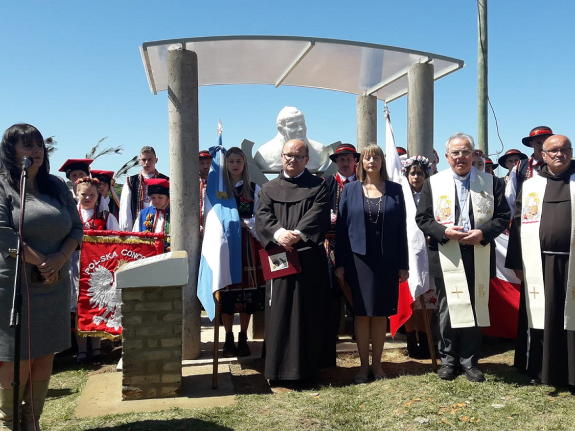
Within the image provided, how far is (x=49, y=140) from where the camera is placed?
4630 mm

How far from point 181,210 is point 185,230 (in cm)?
19

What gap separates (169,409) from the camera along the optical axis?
4349 mm

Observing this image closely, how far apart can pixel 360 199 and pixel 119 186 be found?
11520mm

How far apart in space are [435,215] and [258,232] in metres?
1.50

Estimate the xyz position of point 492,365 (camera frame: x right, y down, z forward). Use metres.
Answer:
(1.85, 1.35, 5.14)

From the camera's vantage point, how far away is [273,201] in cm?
497

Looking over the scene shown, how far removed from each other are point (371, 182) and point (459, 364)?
172 cm

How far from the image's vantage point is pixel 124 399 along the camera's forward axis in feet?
15.1

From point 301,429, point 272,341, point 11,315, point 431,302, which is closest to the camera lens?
point 11,315

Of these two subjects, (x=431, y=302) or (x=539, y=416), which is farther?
(x=431, y=302)

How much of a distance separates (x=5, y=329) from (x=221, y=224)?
222 centimetres

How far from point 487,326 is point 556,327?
0.55 metres

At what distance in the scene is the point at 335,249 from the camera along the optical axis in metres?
5.09

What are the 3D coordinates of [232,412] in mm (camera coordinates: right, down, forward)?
(-391, 1421, 4233)

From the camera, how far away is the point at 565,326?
173 inches

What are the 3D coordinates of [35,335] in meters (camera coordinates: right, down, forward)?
(-1.49, 0.71, 3.55)

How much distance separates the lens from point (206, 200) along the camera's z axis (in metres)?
5.55

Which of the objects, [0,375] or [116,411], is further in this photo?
[116,411]

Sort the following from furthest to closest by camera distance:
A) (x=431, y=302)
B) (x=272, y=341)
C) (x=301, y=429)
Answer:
(x=431, y=302)
(x=272, y=341)
(x=301, y=429)

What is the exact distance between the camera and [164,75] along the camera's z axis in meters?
6.63

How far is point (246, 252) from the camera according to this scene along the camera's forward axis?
18.3 ft

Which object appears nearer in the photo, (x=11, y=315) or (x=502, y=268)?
(x=11, y=315)
